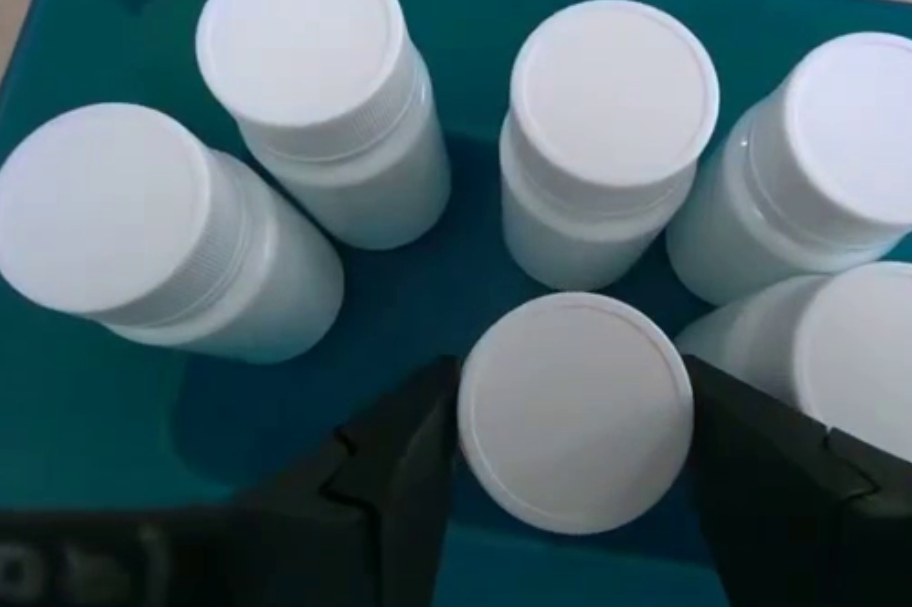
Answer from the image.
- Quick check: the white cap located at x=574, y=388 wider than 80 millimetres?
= no
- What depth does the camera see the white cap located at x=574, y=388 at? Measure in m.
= 0.090
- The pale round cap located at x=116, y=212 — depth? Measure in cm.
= 9.3
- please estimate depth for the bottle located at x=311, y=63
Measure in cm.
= 9.9
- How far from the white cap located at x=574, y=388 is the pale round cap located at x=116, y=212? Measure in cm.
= 7.7
